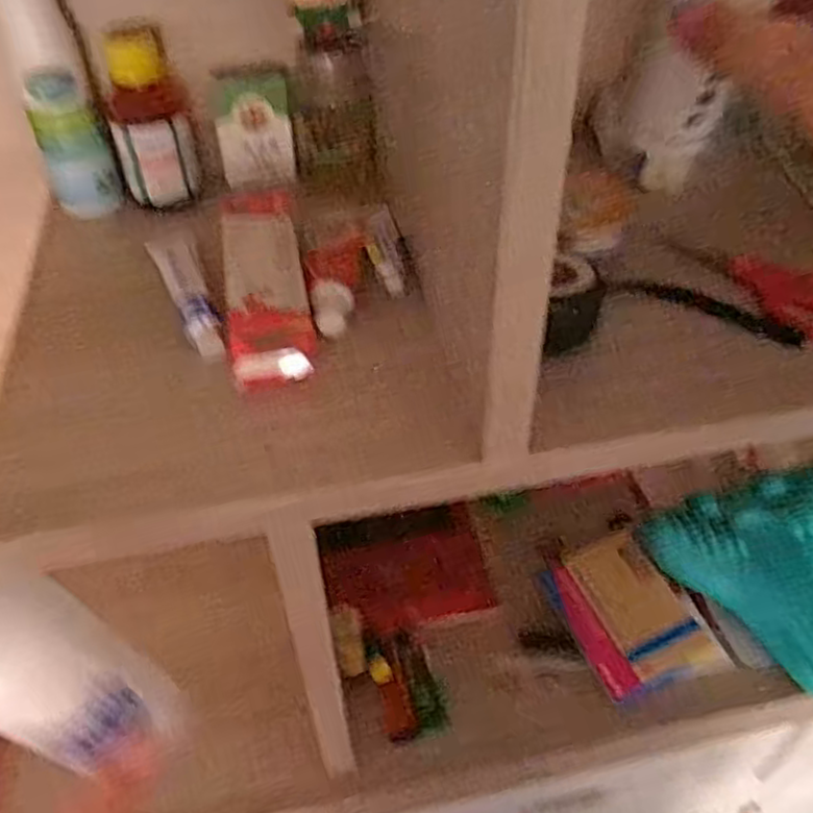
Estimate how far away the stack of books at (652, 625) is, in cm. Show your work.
Opposite edges: (584, 545), (676, 681)
Actual size ≈ 12.9 cm
Size in pixels = √((676 − 584)² + (681 − 545)²) = 164 px
Focal length ≈ 740 px
Depth = focal length × actual size ÷ size in pixels = 740 × 12.9 ÷ 164 = 58.2 cm
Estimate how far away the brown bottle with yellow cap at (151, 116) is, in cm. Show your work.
Opposite edges: (130, 26), (169, 209)
Actual size ≈ 11.6 cm
Size in pixels = √((169 − 130)² + (209 − 26)²) = 187 px
Depth = focal length × actual size ÷ size in pixels = 740 × 11.6 ÷ 187 = 45.9 cm
